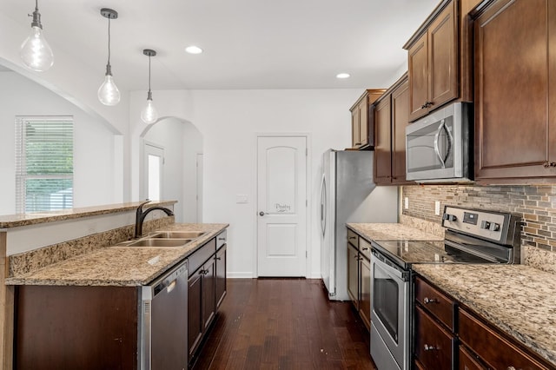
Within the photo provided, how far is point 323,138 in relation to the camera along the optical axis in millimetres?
4602

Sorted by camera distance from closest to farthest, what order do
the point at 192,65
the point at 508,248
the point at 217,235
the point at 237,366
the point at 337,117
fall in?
the point at 508,248 < the point at 237,366 < the point at 217,235 < the point at 192,65 < the point at 337,117

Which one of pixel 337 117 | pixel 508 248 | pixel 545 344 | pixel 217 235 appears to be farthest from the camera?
pixel 337 117

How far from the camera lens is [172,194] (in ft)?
20.1

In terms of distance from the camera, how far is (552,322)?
1028 millimetres

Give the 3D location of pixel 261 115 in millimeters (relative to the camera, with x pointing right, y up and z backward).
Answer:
(-228, 990, -4629)

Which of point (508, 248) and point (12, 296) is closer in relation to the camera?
point (12, 296)

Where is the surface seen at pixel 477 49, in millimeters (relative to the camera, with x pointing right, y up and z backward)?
(989, 674, -1621)

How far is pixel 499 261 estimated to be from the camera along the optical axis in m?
1.81

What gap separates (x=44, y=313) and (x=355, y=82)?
3956 mm

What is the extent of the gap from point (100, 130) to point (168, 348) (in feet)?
12.2

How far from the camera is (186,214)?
6680 millimetres

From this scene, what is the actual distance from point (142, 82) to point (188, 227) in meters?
2.20

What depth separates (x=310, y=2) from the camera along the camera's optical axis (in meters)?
2.38

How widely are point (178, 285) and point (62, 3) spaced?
2.24 meters

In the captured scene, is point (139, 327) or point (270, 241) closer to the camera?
point (139, 327)

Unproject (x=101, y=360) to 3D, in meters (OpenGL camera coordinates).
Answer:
(-0.82, -0.81, -1.52)

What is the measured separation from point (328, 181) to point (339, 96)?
151 centimetres

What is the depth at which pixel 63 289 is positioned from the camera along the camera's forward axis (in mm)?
1524

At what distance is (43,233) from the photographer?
172cm

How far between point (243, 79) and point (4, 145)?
3454mm

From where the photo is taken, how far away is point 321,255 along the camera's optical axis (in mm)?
4336
